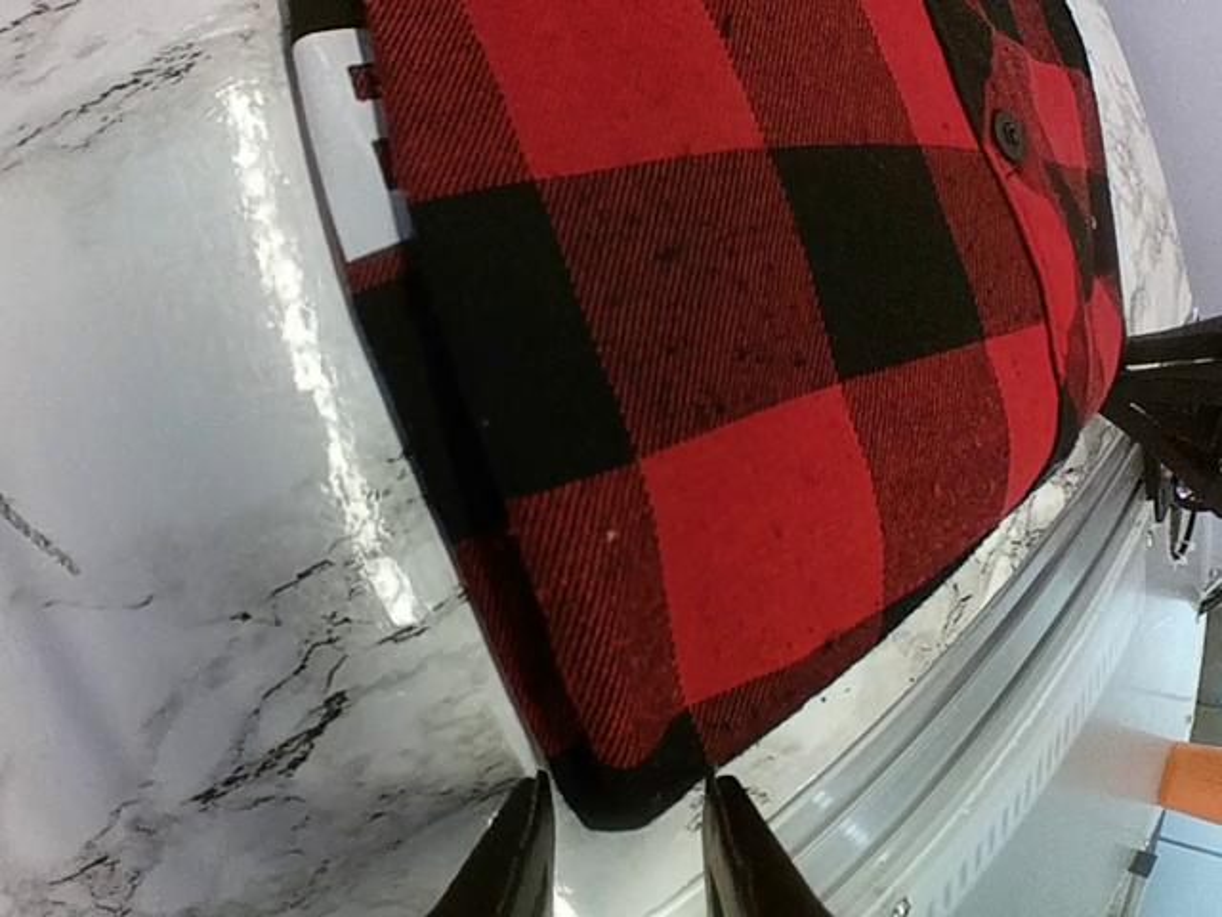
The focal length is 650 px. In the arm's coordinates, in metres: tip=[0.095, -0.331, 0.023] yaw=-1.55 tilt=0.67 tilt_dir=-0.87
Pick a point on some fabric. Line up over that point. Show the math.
Fabric: at (736, 333)
Where the gripper would land: (629, 806)
Error right in the picture: about 0.013 m
Error up in the picture: about 0.073 m
Picture right, in the arm's axes = (cos(yaw), sin(yaw)) = (cos(-1.55), sin(-1.55)) = (0.021, -1.000)
Picture up, in the arm's axes = (-sin(yaw), cos(yaw)) = (1.000, 0.021)
Move = error right * picture right + error up * picture up = 0.013 * (0.021, -1.000) + 0.073 * (1.000, 0.021) = (0.073, -0.011) m
Target = tip + move = (0.095, -0.331) + (0.073, -0.011) = (0.168, -0.342) m
Length of the move = sqrt(0.073^2 + (-0.011)^2) = 0.074 m
Lined up before the move (within 0.02 m)? 0.074 >= 0.02, so no
